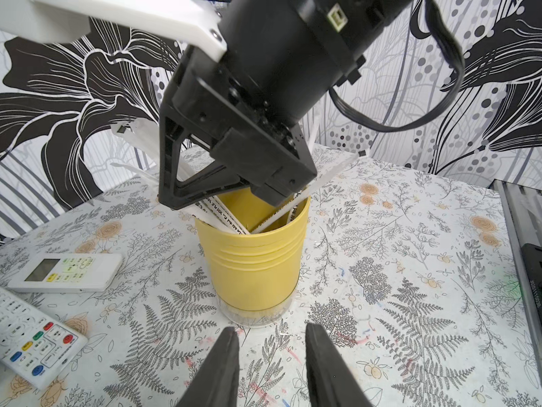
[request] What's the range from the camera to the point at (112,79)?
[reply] Around 0.47 meters.
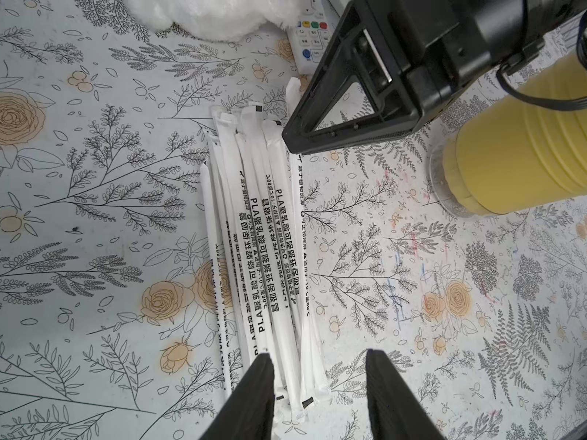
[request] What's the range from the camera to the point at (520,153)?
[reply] Around 0.19 meters.
